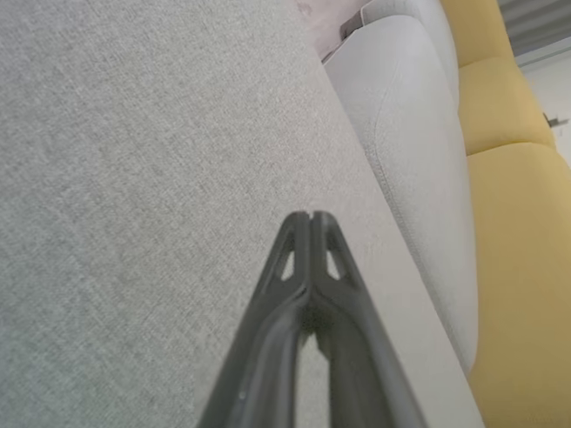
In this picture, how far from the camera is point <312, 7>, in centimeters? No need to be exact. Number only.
152
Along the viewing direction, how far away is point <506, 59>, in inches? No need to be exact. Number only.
95
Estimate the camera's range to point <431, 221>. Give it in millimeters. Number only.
698
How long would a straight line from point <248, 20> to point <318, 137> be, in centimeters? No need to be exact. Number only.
10
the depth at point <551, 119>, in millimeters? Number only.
2172
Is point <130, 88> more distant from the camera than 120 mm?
Yes.
